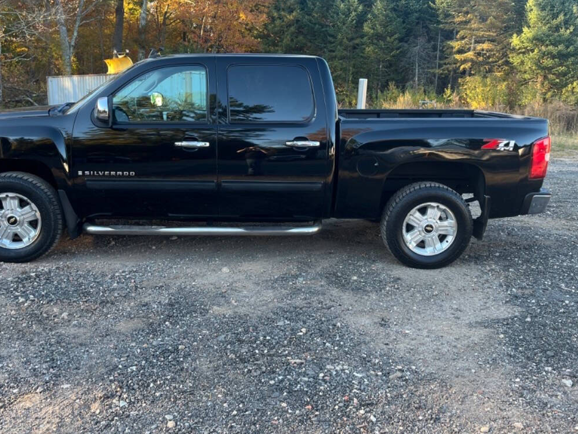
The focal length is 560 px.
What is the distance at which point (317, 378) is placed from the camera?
3351mm

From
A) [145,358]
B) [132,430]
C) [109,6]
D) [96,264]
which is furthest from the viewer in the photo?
[109,6]

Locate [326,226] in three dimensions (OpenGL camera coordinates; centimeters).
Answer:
(46, -12, -691)

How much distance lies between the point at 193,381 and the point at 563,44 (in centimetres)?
4084

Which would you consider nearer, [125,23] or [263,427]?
[263,427]

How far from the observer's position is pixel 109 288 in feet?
15.4

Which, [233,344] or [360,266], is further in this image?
[360,266]

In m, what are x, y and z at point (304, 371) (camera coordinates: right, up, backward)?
(0.09, -0.94, -3.43)

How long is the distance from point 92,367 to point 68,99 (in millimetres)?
18781

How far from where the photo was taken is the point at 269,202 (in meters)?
5.31

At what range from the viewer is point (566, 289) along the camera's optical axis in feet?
16.2

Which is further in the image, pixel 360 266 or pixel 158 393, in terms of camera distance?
pixel 360 266

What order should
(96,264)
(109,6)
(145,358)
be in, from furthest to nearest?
(109,6) → (96,264) → (145,358)

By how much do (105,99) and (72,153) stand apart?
590 mm

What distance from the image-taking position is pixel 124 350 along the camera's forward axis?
3.63m

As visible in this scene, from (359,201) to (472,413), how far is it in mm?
2657

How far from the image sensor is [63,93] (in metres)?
19.9

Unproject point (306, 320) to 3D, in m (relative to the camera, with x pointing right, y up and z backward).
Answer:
(0.13, -0.76, -4.16)

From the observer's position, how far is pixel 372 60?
44.9m

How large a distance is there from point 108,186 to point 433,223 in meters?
3.08

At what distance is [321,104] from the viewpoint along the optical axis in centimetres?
522

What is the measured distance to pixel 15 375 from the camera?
330 centimetres

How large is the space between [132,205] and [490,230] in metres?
4.30
